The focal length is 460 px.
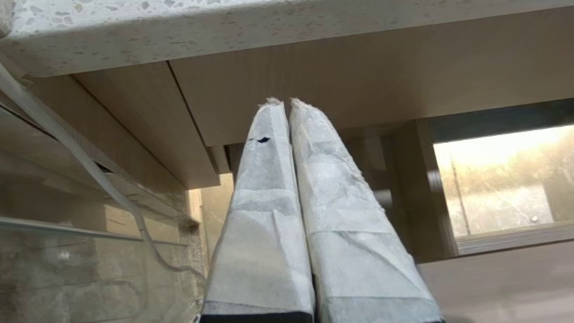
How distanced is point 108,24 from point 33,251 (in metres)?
0.829

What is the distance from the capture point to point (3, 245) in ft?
2.716

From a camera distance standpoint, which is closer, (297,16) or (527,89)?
(297,16)

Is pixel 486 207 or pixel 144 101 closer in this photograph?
pixel 144 101

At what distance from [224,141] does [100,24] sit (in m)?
0.310

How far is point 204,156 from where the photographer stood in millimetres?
522

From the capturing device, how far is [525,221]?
995 mm

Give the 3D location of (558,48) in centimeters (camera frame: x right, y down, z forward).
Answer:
(19.9, -8.4, 35.0)

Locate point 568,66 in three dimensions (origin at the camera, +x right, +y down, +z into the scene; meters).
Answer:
(0.236, -0.081, 0.401)

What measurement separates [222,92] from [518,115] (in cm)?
65.4

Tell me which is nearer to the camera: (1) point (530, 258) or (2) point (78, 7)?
(2) point (78, 7)

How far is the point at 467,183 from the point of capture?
1.000 meters

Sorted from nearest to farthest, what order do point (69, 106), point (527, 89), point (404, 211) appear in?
point (69, 106) → point (527, 89) → point (404, 211)

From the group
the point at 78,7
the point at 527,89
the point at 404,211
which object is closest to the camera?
the point at 78,7

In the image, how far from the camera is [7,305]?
2.650 ft

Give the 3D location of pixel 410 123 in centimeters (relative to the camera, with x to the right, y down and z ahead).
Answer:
(16.8, -5.2, 64.9)

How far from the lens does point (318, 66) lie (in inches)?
12.01

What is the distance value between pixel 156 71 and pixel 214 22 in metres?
0.108

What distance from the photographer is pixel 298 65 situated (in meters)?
0.295

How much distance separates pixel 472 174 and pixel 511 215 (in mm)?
113

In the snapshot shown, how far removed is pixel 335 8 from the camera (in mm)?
174

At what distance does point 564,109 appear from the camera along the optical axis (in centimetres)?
81.4

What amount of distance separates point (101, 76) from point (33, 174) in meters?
0.071
